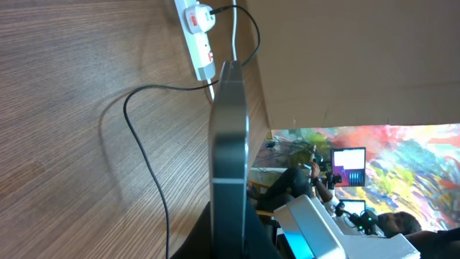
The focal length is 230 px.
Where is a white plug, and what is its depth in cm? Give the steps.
Location: (200, 19)
Endpoints: (188, 22), (212, 14)
Apparent size = sqrt((212 - 188)^2 + (22 - 14)^2) = 25 px
Real size ≈ 5.1 cm
Distance = focal length * real size / apparent size = 230 * 5.1 / 25 = 46.9 cm
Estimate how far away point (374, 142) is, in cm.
235.4
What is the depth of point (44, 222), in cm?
25.5
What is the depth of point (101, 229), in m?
0.32
